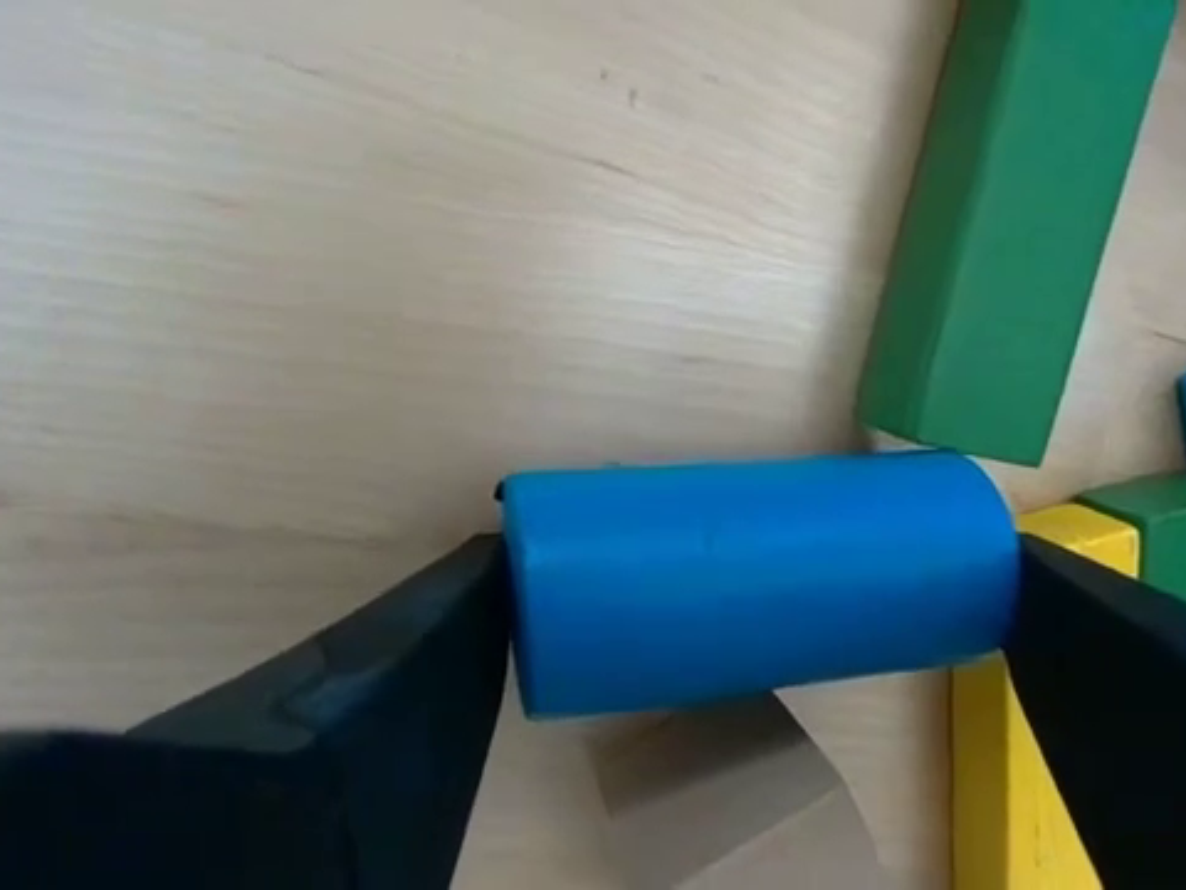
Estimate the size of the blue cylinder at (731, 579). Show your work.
Real span ≈ 6.0 cm
Opposite edges: (517, 596), (1017, 558)
Span in the image = √((1017 − 517)² + (596 − 558)²) = 501 px
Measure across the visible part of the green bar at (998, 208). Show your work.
Real span ≈ 2.6 cm
Opposite edges: (913, 185), (1106, 238)
Span in the image = √((1106 − 913)² + (238 − 185)²) = 200 px
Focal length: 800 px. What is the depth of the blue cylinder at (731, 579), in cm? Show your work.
Distance = focal length × real span / span in the image = 800 × 6.0 / 501 = 9.6 cm
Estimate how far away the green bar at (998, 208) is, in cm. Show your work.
Distance = focal length × real span / span in the image = 800 × 2.6 / 200 = 10.4 cm
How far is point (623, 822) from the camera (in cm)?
11.2
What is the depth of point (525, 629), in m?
0.087
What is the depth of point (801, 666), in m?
0.094
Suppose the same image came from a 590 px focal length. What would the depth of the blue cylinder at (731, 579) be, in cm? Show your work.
Distance = focal length × real span / span in the image = 590 × 6.0 / 501 = 7.1 cm
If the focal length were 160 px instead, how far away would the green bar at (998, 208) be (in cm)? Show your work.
Distance = focal length × real span / span in the image = 160 × 2.6 / 200 = 2.1 cm
